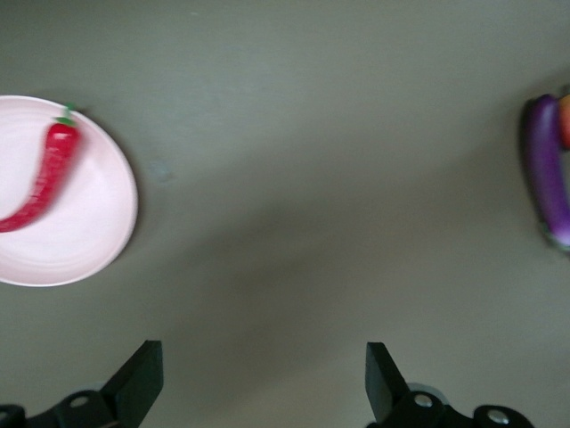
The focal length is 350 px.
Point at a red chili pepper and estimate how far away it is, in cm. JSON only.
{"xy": [62, 135], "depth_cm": 34.1}
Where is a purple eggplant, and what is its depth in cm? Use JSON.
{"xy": [543, 138], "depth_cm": 43.7}
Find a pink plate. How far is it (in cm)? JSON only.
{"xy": [85, 227], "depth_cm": 39.1}
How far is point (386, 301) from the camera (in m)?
0.482
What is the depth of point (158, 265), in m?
0.417
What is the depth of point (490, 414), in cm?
9.6
